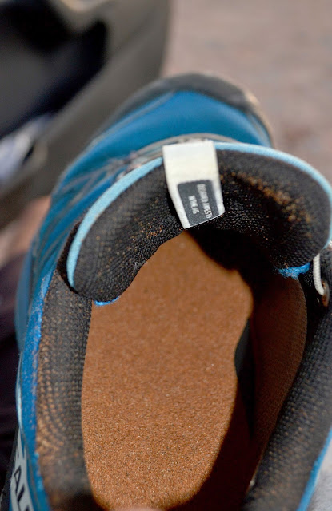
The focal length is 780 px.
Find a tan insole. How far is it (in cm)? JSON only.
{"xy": [164, 379], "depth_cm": 30.8}
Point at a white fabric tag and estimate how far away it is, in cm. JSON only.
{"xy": [194, 181], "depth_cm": 26.8}
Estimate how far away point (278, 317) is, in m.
0.308
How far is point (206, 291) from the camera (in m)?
0.336
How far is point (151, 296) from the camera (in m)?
0.334
